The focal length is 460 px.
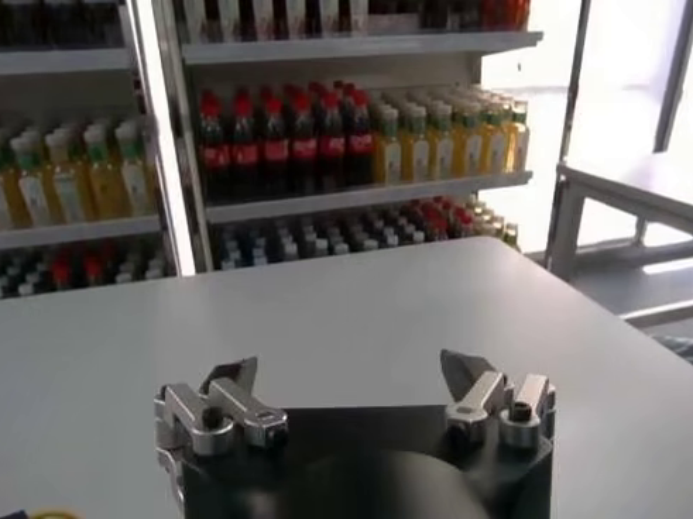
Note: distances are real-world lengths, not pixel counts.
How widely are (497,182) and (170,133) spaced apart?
847 mm

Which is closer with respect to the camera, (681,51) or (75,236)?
(75,236)

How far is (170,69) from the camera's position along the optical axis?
3.057ft

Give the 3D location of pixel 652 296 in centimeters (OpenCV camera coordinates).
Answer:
(141.0, 17.2, 213.2)

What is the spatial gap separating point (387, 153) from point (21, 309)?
0.87 m

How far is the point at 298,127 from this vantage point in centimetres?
112.0

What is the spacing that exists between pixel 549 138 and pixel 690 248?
1202mm

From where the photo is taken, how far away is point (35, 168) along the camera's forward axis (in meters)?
1.01

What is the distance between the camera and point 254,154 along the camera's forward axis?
3.661 feet

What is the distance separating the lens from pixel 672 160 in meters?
1.14

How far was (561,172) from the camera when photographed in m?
1.13

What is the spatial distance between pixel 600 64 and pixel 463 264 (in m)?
1.78

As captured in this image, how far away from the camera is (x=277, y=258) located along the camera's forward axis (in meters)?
1.24

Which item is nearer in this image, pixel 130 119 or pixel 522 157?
pixel 130 119

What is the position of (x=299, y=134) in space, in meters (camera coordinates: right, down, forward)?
(-0.114, -0.304, 1.125)

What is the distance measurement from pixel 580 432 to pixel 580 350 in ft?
0.37

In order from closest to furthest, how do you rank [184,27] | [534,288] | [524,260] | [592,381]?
[592,381] → [534,288] → [524,260] → [184,27]

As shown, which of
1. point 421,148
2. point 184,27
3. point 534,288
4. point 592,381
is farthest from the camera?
point 421,148

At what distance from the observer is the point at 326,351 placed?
457 mm

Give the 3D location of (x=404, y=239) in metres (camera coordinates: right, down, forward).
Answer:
(0.162, -0.058, 1.305)

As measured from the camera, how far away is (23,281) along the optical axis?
1.13 meters

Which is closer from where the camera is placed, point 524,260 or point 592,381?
point 592,381

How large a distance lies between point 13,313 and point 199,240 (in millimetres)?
537
